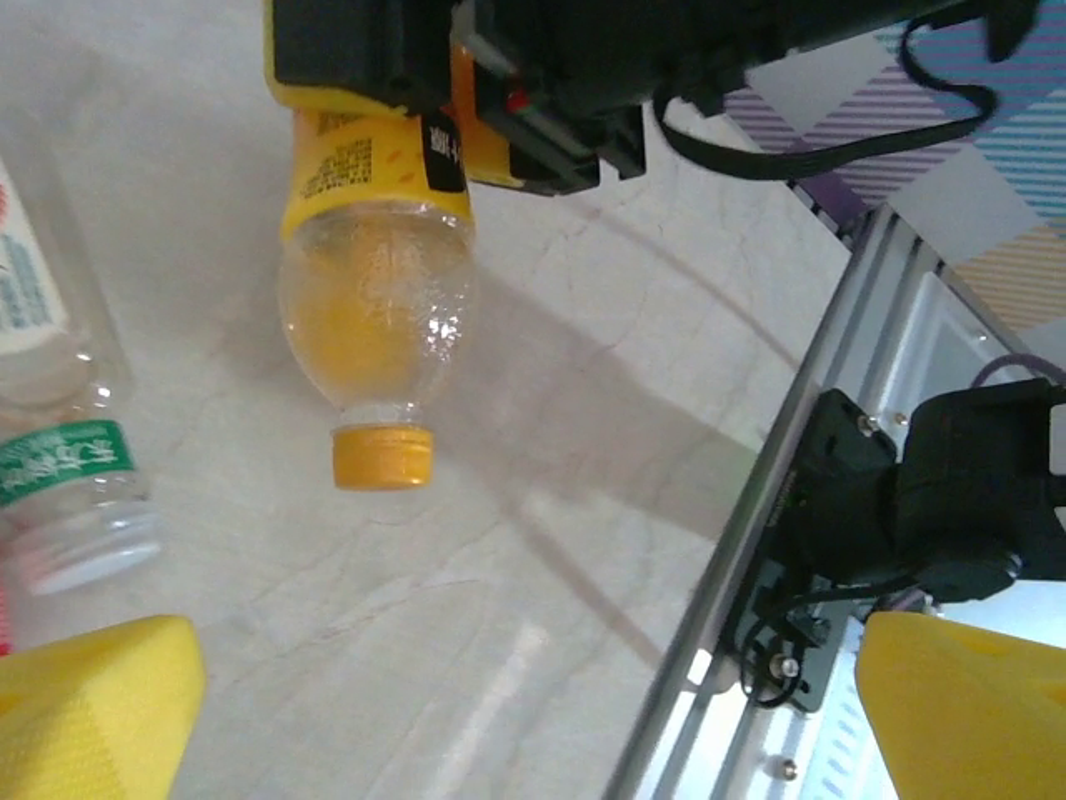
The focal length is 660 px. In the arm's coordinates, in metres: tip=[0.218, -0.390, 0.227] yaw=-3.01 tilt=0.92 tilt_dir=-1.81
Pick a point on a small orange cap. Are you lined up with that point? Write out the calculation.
Small orange cap: pixel (375, 457)
Going straight down, the gripper lands at: (312, 662)
Gap right in the picture ≈ -0.004 m
Gap up in the picture ≈ 0.055 m
Picture right, in the arm's axes = (cos(yaw), sin(yaw)) = (cos(-3.01), sin(-3.01)) = (-0.991, -0.131)
Picture up, in the arm's axes = (-sin(yaw), cos(yaw)) = (0.131, -0.991)
Move = gap right × picture right + gap up × picture up = -0.004 × (-0.991, -0.131) + 0.055 × (0.131, -0.991) = (0.011, -0.054) m
Target = tip + move = (0.218, -0.390) + (0.011, -0.054) = (0.229, -0.444) m
Length of the move = √(0.011² + (-0.054)²) = 0.055 m
Lined up (within 0.02 m)? 0.055 ≥ 0.02, so no
